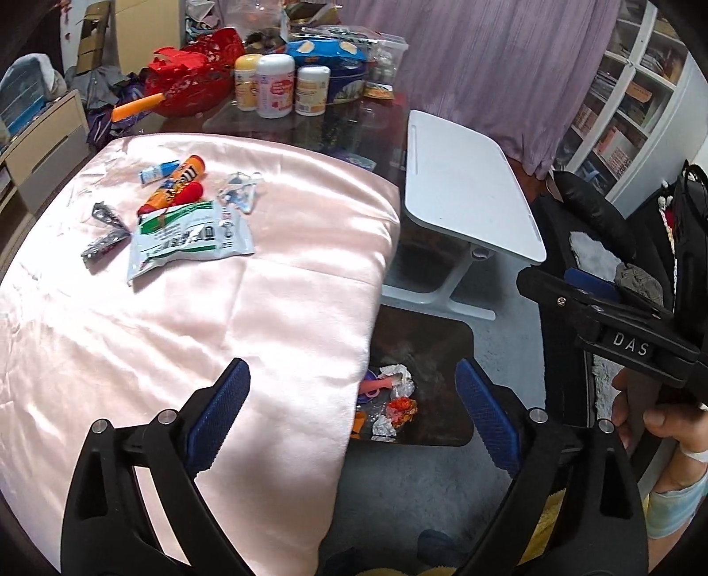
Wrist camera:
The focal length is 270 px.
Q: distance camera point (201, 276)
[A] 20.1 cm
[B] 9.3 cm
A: A
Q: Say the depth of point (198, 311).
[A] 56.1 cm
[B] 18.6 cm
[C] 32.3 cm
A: B
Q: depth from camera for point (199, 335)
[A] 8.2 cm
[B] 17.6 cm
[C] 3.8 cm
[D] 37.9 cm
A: B
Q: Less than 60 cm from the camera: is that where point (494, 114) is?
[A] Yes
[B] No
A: B
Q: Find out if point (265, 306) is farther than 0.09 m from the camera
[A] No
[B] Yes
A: B
